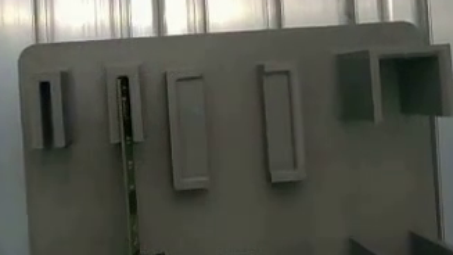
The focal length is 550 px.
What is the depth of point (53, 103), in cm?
25.3
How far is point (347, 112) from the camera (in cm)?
27.2
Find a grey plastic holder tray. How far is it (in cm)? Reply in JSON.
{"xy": [281, 139], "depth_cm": 26.9}
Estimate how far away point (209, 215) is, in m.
0.273
